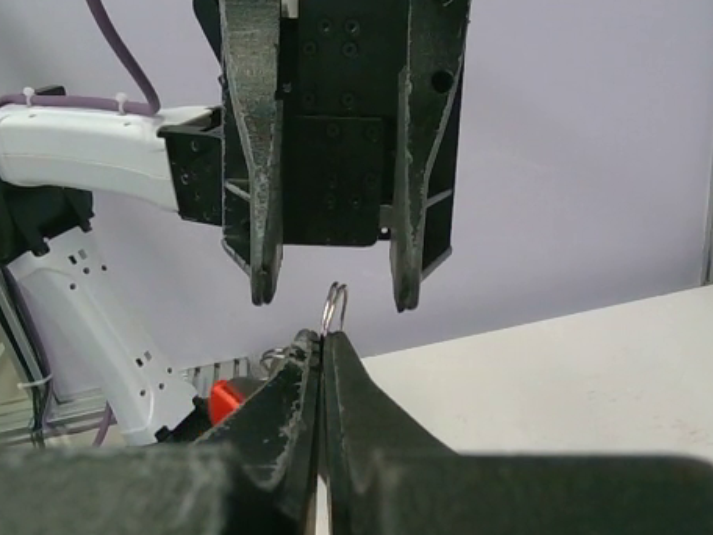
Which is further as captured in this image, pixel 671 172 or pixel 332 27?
pixel 671 172

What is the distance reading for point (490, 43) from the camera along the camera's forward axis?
75.9 cm

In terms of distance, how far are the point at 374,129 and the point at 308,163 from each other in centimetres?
2.7

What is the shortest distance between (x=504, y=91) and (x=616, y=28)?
158mm

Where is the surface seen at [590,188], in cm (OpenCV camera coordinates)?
(32.6, -11.0, 86.4)

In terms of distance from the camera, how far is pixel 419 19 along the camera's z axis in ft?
0.685

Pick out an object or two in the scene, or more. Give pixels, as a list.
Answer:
- keyring (330, 305)

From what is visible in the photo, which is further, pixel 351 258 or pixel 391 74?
pixel 351 258

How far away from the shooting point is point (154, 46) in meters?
0.698

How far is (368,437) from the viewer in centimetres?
8.2

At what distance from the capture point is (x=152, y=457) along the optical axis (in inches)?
1.32

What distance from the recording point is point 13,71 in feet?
2.239

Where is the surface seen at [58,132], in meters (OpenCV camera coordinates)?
(-0.201, -0.092, 0.401)

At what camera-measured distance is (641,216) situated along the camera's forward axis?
896 mm

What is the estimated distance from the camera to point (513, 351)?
0.816 metres

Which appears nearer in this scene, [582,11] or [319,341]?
[319,341]

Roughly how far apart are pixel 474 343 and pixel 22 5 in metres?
0.690

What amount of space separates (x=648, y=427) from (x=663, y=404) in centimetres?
4.6
